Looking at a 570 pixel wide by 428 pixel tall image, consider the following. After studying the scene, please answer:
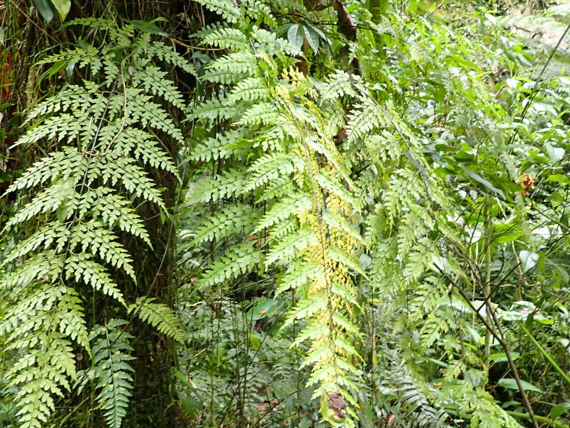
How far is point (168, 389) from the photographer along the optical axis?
1294mm

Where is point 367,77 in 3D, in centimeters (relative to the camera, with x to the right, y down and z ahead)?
(23, -39, 155)

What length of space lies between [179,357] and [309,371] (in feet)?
2.22

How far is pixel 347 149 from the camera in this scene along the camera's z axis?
4.09 feet

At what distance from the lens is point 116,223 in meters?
1.15

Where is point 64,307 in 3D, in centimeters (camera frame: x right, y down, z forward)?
(-42, 18, 97)

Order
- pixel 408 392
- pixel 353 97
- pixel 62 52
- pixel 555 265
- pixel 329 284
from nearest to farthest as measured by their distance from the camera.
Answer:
pixel 329 284, pixel 62 52, pixel 353 97, pixel 555 265, pixel 408 392

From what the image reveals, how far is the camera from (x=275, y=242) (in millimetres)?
1020

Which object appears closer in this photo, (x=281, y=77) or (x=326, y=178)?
(x=326, y=178)

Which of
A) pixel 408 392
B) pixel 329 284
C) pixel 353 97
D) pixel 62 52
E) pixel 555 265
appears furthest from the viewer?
pixel 408 392

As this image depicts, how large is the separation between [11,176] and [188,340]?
2.39 ft

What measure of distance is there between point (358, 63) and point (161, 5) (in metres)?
0.57

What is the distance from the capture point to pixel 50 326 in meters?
0.96

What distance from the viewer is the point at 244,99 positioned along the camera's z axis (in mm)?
1043

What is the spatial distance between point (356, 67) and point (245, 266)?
77 centimetres

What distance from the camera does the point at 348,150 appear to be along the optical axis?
1266 mm

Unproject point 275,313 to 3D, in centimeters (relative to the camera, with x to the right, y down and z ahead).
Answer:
(-4, 40, 211)

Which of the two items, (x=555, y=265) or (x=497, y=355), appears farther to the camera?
(x=497, y=355)

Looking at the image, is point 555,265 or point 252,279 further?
point 252,279

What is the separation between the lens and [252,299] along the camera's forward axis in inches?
92.4

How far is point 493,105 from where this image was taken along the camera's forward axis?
1962 millimetres

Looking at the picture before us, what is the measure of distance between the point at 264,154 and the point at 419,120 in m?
1.11

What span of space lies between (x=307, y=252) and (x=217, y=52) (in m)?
0.58
